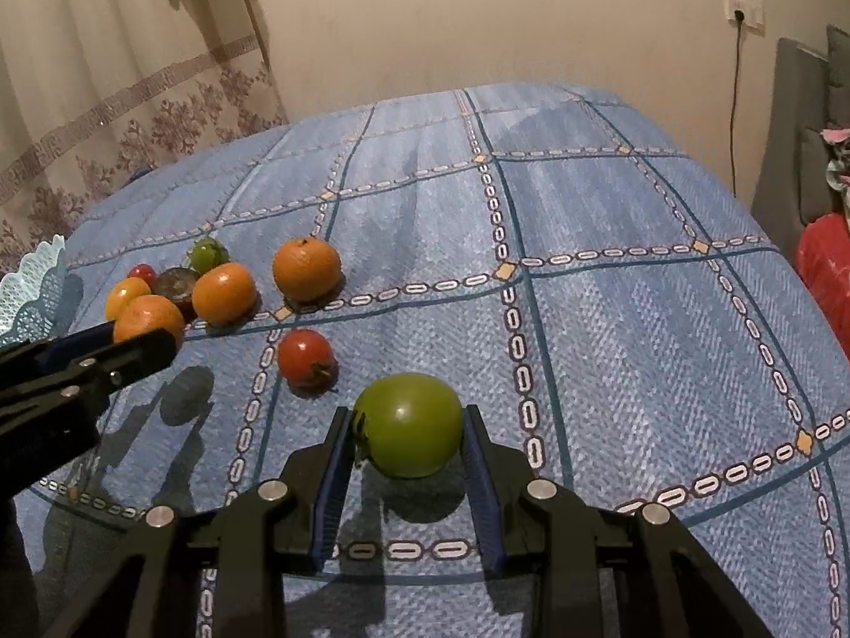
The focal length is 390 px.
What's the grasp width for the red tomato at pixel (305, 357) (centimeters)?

2.6

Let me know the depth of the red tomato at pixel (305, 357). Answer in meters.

0.165

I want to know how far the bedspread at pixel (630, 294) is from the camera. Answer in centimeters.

16.4

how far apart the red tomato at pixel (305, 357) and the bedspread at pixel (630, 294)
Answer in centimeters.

15.6

